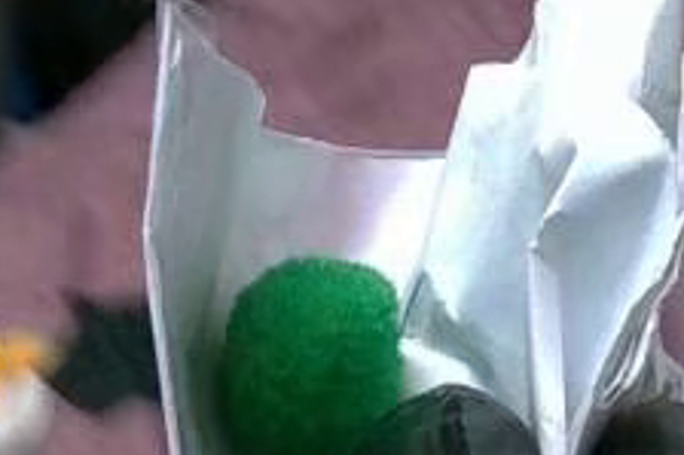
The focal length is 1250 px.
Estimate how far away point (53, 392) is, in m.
0.616
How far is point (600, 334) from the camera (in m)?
0.090
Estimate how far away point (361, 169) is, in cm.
12.6
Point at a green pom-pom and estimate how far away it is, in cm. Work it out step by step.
Location: (312, 331)
Edges: (224, 360), (398, 360)
Size in pixels = 398 − 224 = 174 px
Real size ≈ 1.5 cm
Depth = focal length × real size ÷ size in pixels = 1250 × 1.5 ÷ 174 = 10.8 cm
